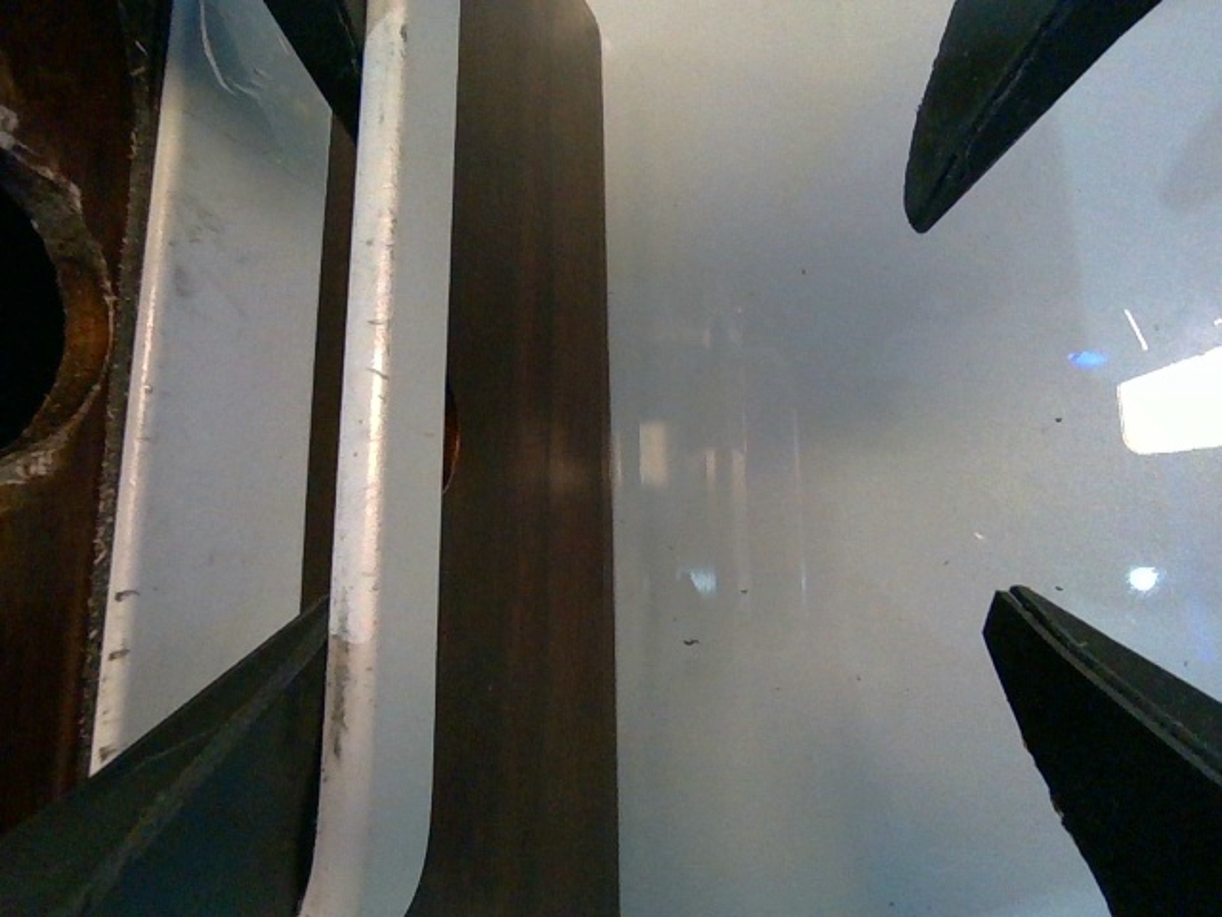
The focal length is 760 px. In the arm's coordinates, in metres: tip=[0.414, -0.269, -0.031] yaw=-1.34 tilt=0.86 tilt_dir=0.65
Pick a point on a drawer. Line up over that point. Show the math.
Drawer: at (231, 480)
Where the gripper would land: (836, 636)
Error right in the picture ≈ -0.054 m
Error up in the picture ≈ 0.016 m
Picture right, in the arm's axes = (cos(yaw), sin(yaw)) = (cos(-1.34), sin(-1.34)) = (0.229, -0.973)
Picture up, in the arm's axes = (-sin(yaw), cos(yaw)) = (0.973, 0.229)
Move = error right × picture right + error up × picture up = -0.054 × (0.229, -0.973) + 0.016 × (0.973, 0.229) = (0.003, 0.056) m
Goal = tip + move = (0.414, -0.269) + (0.003, 0.056) = (0.417, -0.213) m
Length of the move = √(0.003² + 0.056²) = 0.056 m
Lined up before moving (within 0.02 m)? 0.056 ≥ 0.02, so no
